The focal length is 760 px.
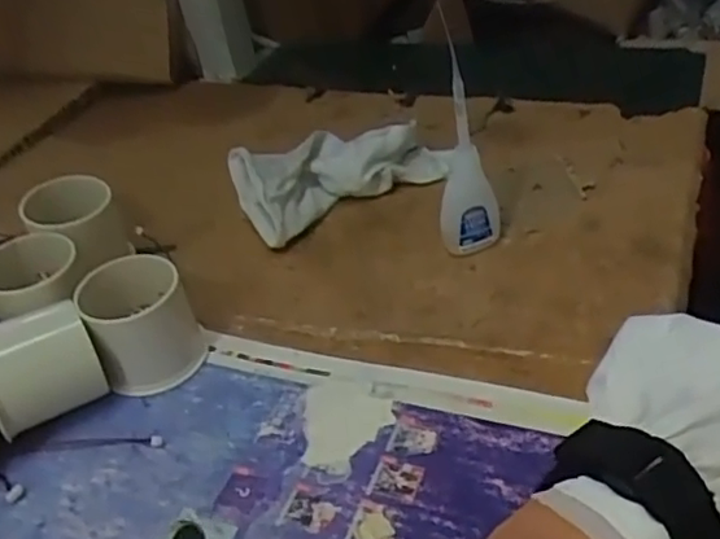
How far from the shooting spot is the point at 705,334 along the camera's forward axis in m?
0.278

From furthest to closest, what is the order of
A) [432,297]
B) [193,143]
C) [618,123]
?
[193,143] → [618,123] → [432,297]

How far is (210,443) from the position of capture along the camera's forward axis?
14.03 inches

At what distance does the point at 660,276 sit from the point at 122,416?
0.291m

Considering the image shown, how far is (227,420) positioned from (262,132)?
0.310 metres

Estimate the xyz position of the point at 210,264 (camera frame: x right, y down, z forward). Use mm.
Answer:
(-92, -3, 473)

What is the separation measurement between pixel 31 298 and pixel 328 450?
17.4 centimetres

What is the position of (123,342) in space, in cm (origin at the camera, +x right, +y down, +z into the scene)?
(-11.4, 3.5, 36.9)

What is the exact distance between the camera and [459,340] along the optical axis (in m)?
0.386

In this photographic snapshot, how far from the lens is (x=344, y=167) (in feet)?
1.620

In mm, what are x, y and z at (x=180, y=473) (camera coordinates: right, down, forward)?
(-81, 92, 345)

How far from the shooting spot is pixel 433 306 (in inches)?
16.30

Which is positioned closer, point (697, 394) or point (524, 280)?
point (697, 394)

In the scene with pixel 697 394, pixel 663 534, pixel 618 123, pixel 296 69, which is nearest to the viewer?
pixel 663 534

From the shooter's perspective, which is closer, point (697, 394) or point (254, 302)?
point (697, 394)

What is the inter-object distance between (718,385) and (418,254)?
0.220 m

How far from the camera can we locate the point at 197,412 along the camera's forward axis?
373mm

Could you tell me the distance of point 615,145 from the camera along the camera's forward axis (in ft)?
1.685

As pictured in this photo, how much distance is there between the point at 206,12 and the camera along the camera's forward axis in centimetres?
67.4

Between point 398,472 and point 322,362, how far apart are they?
8.2cm

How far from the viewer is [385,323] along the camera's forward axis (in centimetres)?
40.7

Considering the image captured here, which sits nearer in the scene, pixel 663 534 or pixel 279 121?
pixel 663 534

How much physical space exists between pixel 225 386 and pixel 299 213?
0.466 ft
